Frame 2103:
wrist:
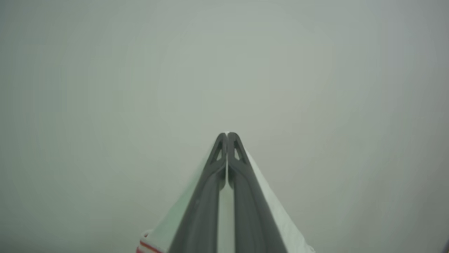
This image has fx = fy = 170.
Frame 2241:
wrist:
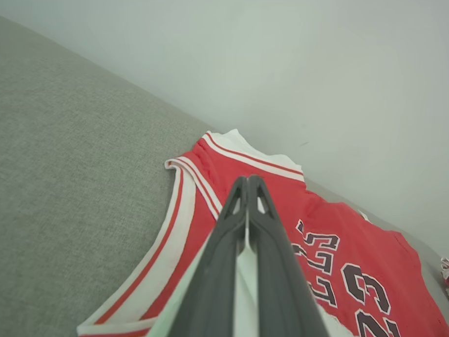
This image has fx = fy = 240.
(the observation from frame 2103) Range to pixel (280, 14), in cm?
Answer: 40.3 cm
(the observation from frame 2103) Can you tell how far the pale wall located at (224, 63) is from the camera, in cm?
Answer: 40.1 cm
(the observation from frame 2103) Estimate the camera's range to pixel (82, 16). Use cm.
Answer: 31.8 cm
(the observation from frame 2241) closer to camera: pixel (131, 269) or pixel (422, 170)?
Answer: pixel (131, 269)
